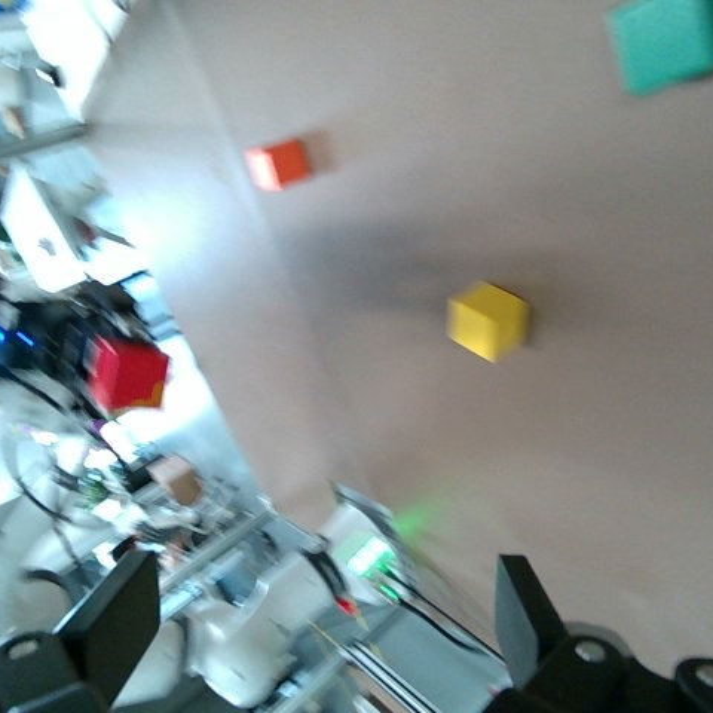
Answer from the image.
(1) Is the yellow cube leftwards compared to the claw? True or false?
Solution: false
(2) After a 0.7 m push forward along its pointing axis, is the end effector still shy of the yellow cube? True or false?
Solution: false
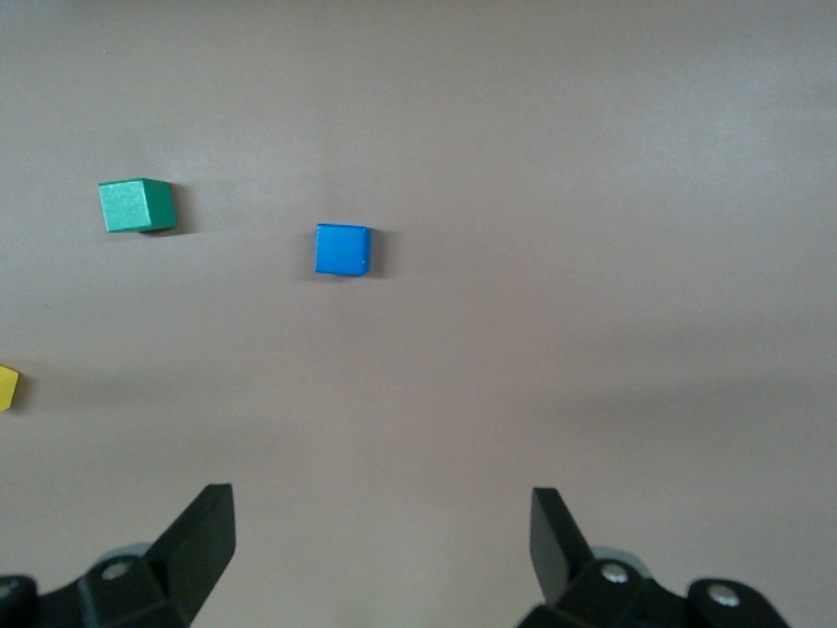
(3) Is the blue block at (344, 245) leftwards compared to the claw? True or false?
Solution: true
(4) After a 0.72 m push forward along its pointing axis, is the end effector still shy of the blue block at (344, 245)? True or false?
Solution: false
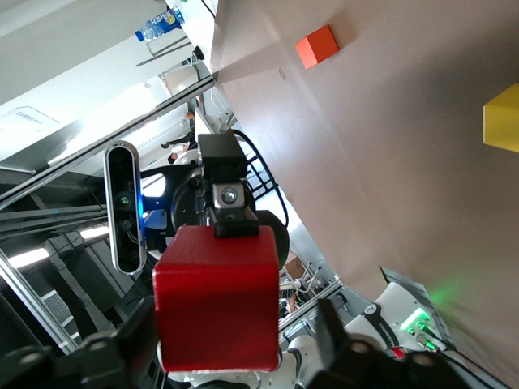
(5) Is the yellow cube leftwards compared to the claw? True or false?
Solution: false
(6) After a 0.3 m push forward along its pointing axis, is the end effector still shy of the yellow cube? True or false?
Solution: false
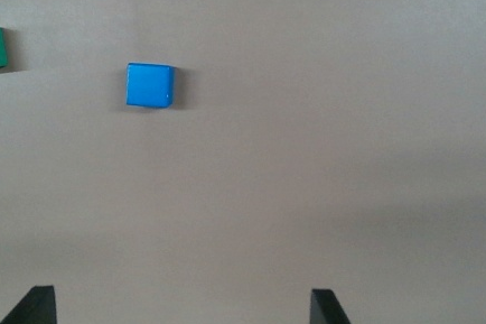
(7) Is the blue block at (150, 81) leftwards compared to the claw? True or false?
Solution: true
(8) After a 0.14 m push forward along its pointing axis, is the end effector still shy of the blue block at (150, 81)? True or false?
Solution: true
